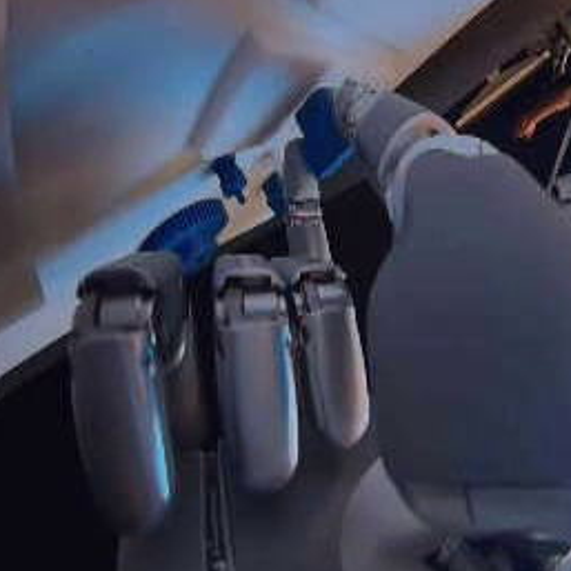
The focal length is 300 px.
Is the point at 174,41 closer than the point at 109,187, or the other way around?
the point at 174,41

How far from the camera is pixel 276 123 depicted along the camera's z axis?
13.2cm

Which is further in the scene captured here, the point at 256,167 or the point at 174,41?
the point at 256,167

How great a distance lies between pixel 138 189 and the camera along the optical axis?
0.125 m

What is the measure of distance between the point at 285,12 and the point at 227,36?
19mm

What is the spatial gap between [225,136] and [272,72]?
30 mm

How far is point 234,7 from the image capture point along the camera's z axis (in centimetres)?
7.0

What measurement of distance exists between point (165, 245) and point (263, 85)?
0.323ft

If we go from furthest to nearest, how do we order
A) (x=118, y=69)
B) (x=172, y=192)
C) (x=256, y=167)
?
(x=256, y=167) > (x=172, y=192) > (x=118, y=69)

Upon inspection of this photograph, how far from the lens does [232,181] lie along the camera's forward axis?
14.9cm

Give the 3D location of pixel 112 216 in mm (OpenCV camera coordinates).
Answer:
(-80, -22, 127)

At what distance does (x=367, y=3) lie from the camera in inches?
3.19

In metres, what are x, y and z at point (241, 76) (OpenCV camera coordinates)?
(-0.017, -0.054, 0.090)

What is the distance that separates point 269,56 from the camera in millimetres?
87

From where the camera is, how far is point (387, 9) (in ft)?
0.294

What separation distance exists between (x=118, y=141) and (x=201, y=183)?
0.071 m

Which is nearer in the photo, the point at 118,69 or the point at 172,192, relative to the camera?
the point at 118,69

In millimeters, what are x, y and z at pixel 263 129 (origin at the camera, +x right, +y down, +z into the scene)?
(-12, -56, 131)

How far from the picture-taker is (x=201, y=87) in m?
0.094

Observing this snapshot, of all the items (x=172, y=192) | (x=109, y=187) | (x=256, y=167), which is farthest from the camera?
(x=256, y=167)

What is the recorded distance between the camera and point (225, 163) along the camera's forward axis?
14.8 cm

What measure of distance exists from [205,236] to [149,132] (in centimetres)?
9.4

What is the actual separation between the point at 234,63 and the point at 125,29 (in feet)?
0.129
